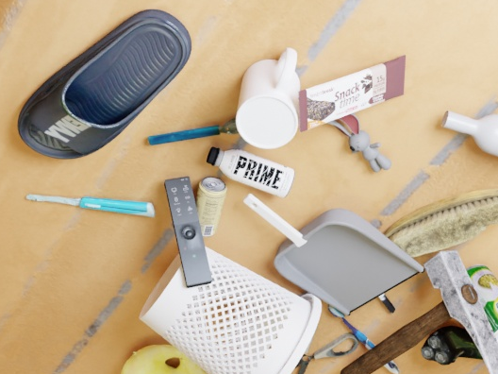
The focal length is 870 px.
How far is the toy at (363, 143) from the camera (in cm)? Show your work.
Opposite edges: (341, 118), (385, 170)
Actual size across the view ≈ 8.8 cm
Size in pixels = sqrt((385 - 341)^2 + (170 - 118)^2) = 68 px
Distance from the camera = focal length * actual size / size in pixels = 870 * 8.8 / 68 = 112.6 cm
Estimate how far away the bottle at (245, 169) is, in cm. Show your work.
Opposite edges: (207, 154), (291, 185)
Actual size across the view ≈ 11.9 cm
Size in pixels = sqrt((291 - 207)^2 + (185 - 154)^2) = 90 px
Distance from the camera = focal length * actual size / size in pixels = 870 * 11.9 / 90 = 115.0 cm
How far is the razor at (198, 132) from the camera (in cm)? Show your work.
Opposite edges: (147, 139), (236, 126)
Actual size across the view ≈ 11.7 cm
Size in pixels = sqrt((236 - 147)^2 + (139 - 126)^2) = 90 px
Distance from the camera = focal length * actual size / size in pixels = 870 * 11.7 / 90 = 113.1 cm
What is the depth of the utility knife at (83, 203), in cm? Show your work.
Opposite edges: (26, 195), (154, 210)
Actual size across the view ≈ 17.9 cm
Size in pixels = sqrt((154 - 26)^2 + (210 - 195)^2) = 129 px
Distance from the camera = focal length * actual size / size in pixels = 870 * 17.9 / 129 = 120.7 cm
